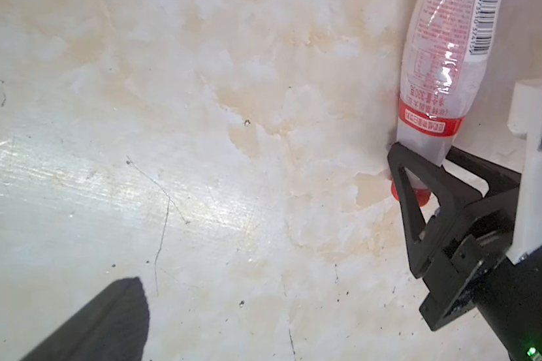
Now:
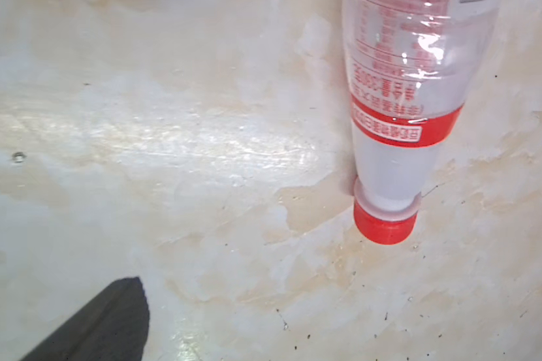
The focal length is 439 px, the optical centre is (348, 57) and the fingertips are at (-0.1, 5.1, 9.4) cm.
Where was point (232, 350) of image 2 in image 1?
[303, 291]
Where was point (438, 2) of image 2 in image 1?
[460, 53]
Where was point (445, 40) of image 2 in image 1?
[461, 73]
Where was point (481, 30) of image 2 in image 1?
[480, 71]
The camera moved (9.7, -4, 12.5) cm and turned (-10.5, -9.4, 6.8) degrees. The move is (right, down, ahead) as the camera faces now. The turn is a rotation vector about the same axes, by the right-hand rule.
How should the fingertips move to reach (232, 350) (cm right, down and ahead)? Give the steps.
Same point in image 1: (303, 291)
Lens distortion: small
Corrected for the turn = (303, 291) rotated by (10.5, 9.4, -6.8) degrees = (397, 195)
Parallax in x = 397 - 232 = 165 px
Pixels from centre = 397 - 348 = 49 px
Depth = (focal length * move right - pixels from centre * move ahead) / parallax = (439 * 9.7 - 49 * 12.5) / 165 = (4258.3 - 612.5) / 165 = 3645.8 / 165 = 22.1 cm
Right of the camera ≈ -5.9 cm
Down from the camera ≈ 13.9 cm
Offset = (right, down, depth) - fingertips = (-5.9, 13.9, 22.1) - (-0.1, 5.1, 9.4) = (-5.8, 8.8, 12.7) cm
Between the fingers? no
